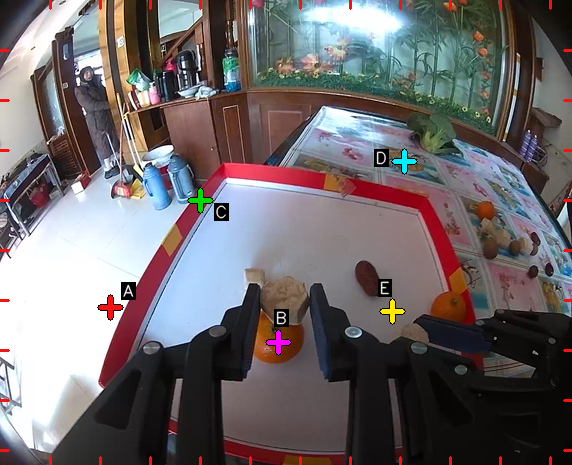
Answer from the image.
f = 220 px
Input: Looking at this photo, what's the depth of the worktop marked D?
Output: roughly 14.2 in
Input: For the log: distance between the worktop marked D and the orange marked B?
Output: roughly 15.7 in
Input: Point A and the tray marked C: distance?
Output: roughly 48.4 in
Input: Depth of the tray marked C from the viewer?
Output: roughly 8.4 in
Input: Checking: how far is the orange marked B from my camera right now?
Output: roughly 4.4 in
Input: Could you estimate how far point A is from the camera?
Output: roughly 36.1 in
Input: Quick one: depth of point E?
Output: roughly 6.0 in
